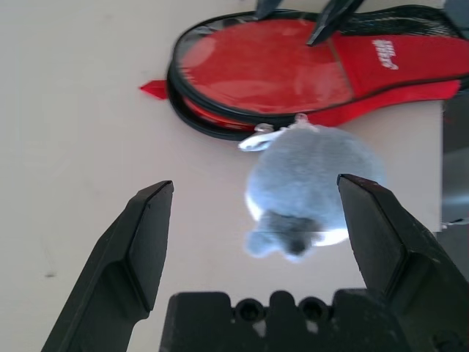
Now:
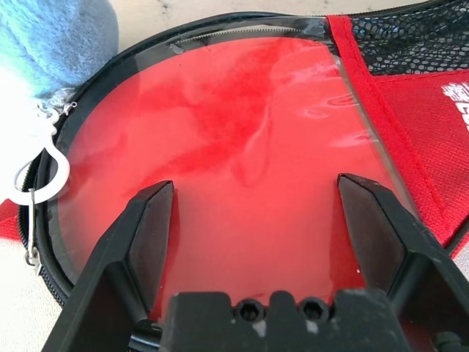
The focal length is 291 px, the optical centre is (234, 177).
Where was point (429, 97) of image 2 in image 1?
[372, 51]
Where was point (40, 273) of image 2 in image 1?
[170, 105]
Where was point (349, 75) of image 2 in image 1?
[334, 40]
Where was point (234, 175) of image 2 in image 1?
[267, 75]
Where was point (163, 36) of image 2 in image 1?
[236, 14]
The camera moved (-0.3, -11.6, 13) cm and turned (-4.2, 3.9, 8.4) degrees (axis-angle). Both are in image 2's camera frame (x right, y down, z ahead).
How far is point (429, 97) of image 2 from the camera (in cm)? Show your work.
Same point in image 1: (372, 51)
Lens distortion: small
With the camera's turn undone = (372, 51) rotated by (4.2, -3.9, -8.4) degrees = (332, 11)
Parallax in x = 332 - 429 = -97 px
Pixels from centre = 332 - 234 = 98 px
Depth = (focal length × move right - pixels from centre × move ahead) / parallax = (291 × (-0.3) - 98 × 13) / (-97) = (-87.3 - 1274) / (-97) = -1361.3 / (-97) = 14.0 cm
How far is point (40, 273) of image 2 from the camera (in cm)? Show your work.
Same point in image 1: (170, 105)
Lens distortion: small
With the camera's turn undone = (170, 105) rotated by (4.2, -3.9, -8.4) degrees = (136, 92)
Parallax in y = 92 - 273 = -181 px
Pixels from centre = 92 - 177 = -85 px
Depth = (focal length × move down - pixels from centre × move ahead) / parallax = (291 × (-11.6) - (-85) × 13) / (-181) = (-3375.6 - (-1105)) / (-181) = -2270.6 / (-181) = 12.5 cm
